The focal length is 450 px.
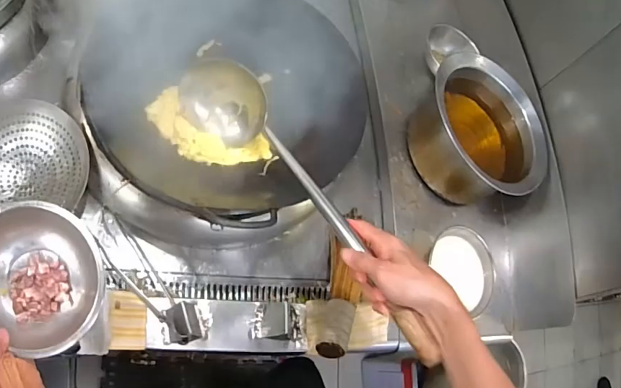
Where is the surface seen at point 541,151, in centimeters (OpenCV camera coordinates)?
(48.2, -9.2, 82.2)

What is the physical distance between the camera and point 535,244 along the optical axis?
33.83 inches

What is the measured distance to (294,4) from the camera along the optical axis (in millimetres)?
703

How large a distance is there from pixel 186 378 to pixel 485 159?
1.097 m

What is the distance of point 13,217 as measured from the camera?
0.364m

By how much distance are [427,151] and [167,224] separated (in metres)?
0.522

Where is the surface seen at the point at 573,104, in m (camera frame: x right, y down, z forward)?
(0.580, -0.195, 0.823)

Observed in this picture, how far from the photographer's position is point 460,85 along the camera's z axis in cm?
87.9

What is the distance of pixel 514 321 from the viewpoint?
0.873 metres

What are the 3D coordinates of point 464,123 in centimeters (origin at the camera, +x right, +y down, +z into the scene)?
(32.7, -14.7, 87.9)

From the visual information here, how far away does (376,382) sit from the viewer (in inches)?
57.81

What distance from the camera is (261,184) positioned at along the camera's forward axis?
707 mm

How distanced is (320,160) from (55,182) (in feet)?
1.408

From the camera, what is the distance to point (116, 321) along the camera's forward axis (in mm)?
601

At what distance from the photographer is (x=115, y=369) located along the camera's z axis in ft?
3.965
